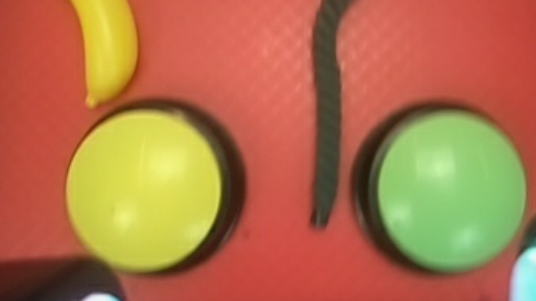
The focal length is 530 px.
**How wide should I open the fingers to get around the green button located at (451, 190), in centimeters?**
7.1 cm.

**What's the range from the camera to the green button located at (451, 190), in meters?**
0.240 m.

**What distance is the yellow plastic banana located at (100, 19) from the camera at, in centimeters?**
25.4 cm.

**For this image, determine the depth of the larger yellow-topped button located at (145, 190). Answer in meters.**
0.232 m.

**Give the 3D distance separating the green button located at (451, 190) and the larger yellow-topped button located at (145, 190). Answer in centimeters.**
13.9 cm.

